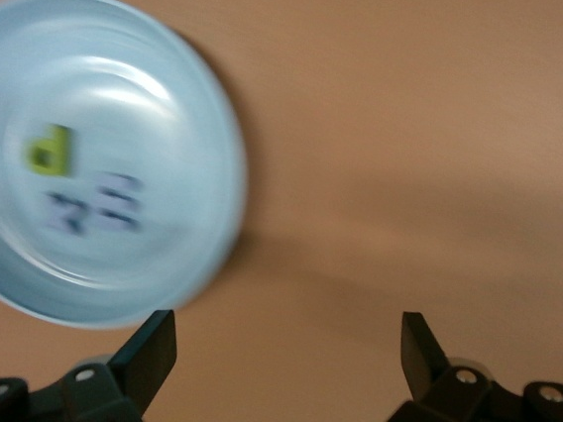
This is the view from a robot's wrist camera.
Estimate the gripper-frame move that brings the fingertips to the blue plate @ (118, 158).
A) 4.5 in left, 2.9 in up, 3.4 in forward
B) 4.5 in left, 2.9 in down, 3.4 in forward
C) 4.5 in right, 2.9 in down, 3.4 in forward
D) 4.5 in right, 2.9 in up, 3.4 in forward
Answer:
A
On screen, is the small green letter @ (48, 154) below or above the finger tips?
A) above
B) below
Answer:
A
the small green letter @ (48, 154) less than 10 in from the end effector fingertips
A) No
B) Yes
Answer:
B
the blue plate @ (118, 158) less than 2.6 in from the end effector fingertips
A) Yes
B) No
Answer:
B
